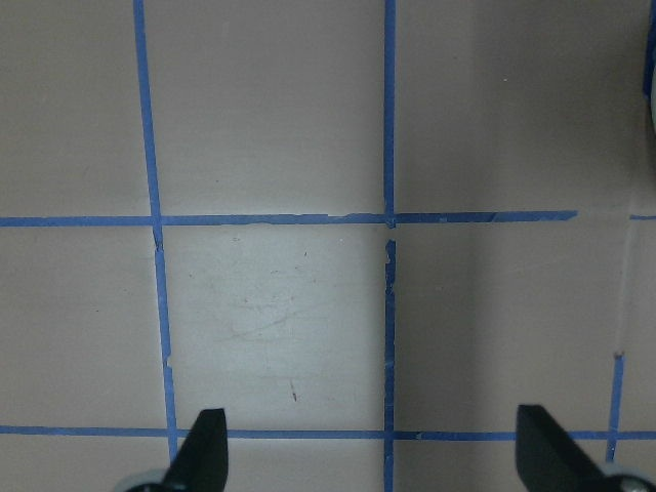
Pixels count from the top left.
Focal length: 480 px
Let me know the depth of the spot at (110, 292). Tell me briefly.
It's roughly 46 centimetres from the lens.
closer to camera: the spot at (204, 469) or the spot at (366, 344)? Tell me briefly.
Looks like the spot at (204, 469).
So how far away from us is the spot at (354, 194) in this picture? Tell me briefly.
Somewhere near 43 centimetres.
At what distance from the camera does the spot at (365, 287) appear? Tell me briefly.
Roughly 45 centimetres from the viewpoint.
Say the depth of the spot at (374, 151). Tell me briefly.
Roughly 43 centimetres.
Work out how far the spot at (550, 322) is from the camera's viewpoint. Tell me briefly.
Maybe 45 centimetres.
